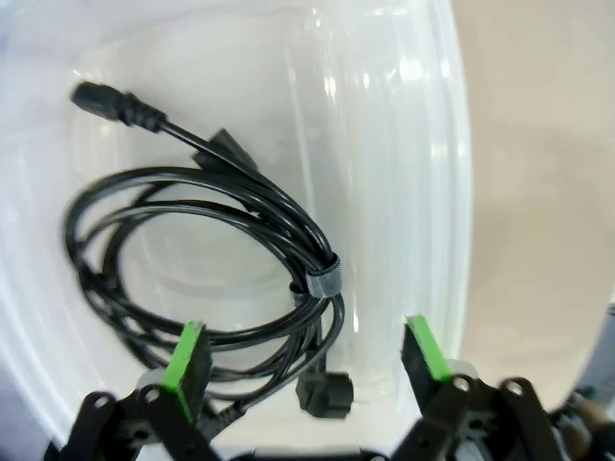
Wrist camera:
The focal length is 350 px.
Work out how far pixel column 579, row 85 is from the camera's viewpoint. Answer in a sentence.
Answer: The z-distance from the camera to pixel column 579, row 85 is 206 millimetres.
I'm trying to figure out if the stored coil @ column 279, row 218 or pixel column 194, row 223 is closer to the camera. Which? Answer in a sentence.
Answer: When the stored coil @ column 279, row 218 and pixel column 194, row 223 are compared by distance to the camera, the closer is the stored coil @ column 279, row 218.
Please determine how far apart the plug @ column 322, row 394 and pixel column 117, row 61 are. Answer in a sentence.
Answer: The segment joining the plug @ column 322, row 394 and pixel column 117, row 61 has a length of 252 millimetres.
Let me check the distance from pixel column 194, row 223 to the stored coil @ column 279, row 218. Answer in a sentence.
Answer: distance from pixel column 194, row 223 to the stored coil @ column 279, row 218 is roughly 73 millimetres
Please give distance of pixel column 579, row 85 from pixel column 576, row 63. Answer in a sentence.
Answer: From pixel column 579, row 85 to pixel column 576, row 63 it is 19 millimetres.
